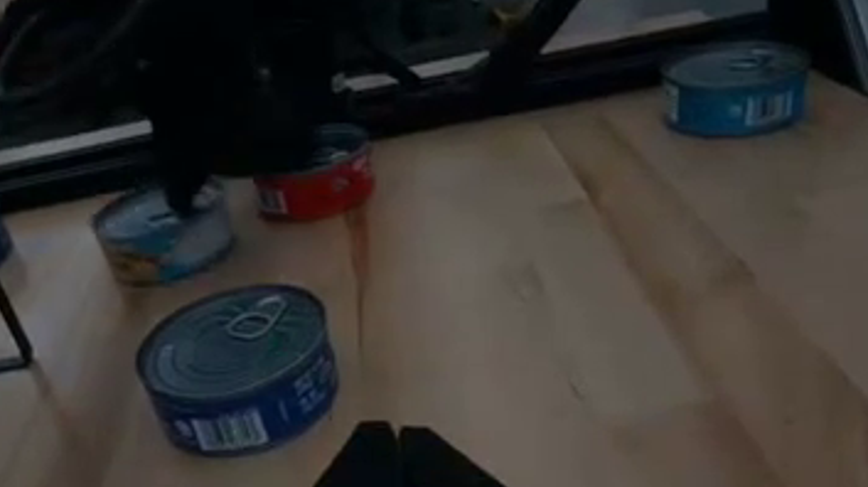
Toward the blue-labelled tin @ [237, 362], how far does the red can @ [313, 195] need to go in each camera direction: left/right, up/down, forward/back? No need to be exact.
Left 1 inch; down 4 inches; back 6 inches
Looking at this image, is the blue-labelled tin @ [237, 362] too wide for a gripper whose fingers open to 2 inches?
Yes
